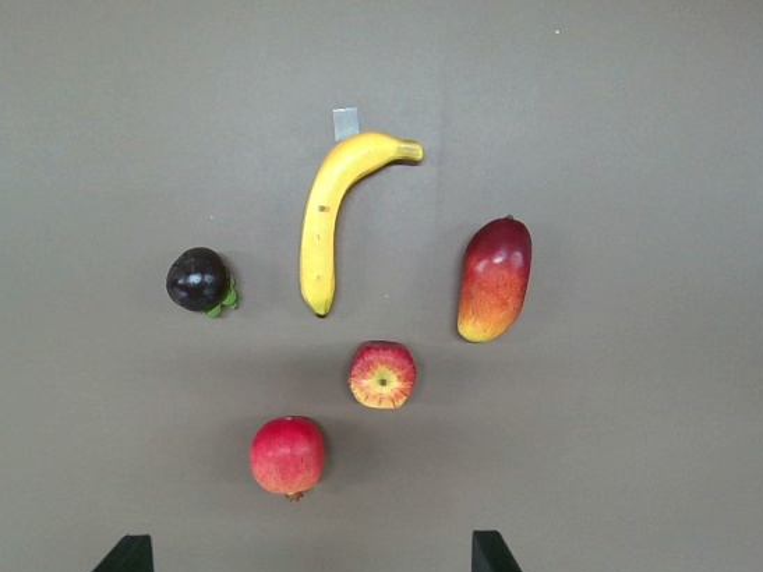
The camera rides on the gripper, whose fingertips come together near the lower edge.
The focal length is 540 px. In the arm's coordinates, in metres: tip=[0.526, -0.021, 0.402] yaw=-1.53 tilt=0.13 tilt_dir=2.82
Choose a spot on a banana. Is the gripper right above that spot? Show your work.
Banana: at (356, 156)
Where the gripper would land: (358, 320)
Gap right in the picture: about 0.001 m
Gap up in the picture: about 0.159 m
Picture right, in the arm's axes = (cos(yaw), sin(yaw)) = (cos(-1.53), sin(-1.53)) = (0.041, -0.999)
Picture up, in the arm's axes = (-sin(yaw), cos(yaw)) = (0.999, 0.041)
Move = gap right * picture right + gap up * picture up = 0.001 * (0.041, -0.999) + 0.159 * (0.999, 0.041) = (0.159, 0.006) m
Target = tip + move = (0.526, -0.021) + (0.159, 0.006) = (0.685, -0.015) m
Length of the move = sqrt(0.159^2 + 0.006^2) = 0.159 m
Lined up (within 0.02 m)? 0.159 >= 0.02, so no
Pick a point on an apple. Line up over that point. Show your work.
Apple: at (381, 373)
Where the gripper would land: (358, 320)
Gap right in the picture: about 0.023 m
Gap up in the picture: about -0.042 m
Picture right, in the arm's axes = (cos(yaw), sin(yaw)) = (cos(-1.53), sin(-1.53)) = (0.041, -0.999)
Picture up, in the arm's axes = (-sin(yaw), cos(yaw)) = (0.999, 0.041)
Move = gap right * picture right + gap up * picture up = 0.023 * (0.041, -0.999) + (-0.042) * (0.999, 0.041) = (-0.041, -0.025) m
Target = tip + move = (0.526, -0.021) + (-0.041, -0.025) = (0.485, -0.046) m
Length of the move = sqrt((-0.041)^2 + (-0.025)^2) = 0.048 m
Lined up before the move (within 0.02 m)? 0.048 >= 0.02, so no
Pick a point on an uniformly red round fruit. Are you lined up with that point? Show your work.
Uniformly red round fruit: at (288, 445)
Where the gripper would land: (358, 320)
Gap right in the picture: about -0.068 m
Gap up in the picture: about -0.113 m
Picture right, in the arm's axes = (cos(yaw), sin(yaw)) = (cos(-1.53), sin(-1.53)) = (0.041, -0.999)
Picture up, in the arm's axes = (-sin(yaw), cos(yaw)) = (0.999, 0.041)
Move = gap right * picture right + gap up * picture up = -0.068 * (0.041, -0.999) + (-0.113) * (0.999, 0.041) = (-0.116, 0.063) m
Target = tip + move = (0.526, -0.021) + (-0.116, 0.063) = (0.410, 0.042) m
Length of the move = sqrt((-0.116)^2 + 0.063^2) = 0.132 m
Lined up (within 0.02 m)? 0.132 >= 0.02, so no
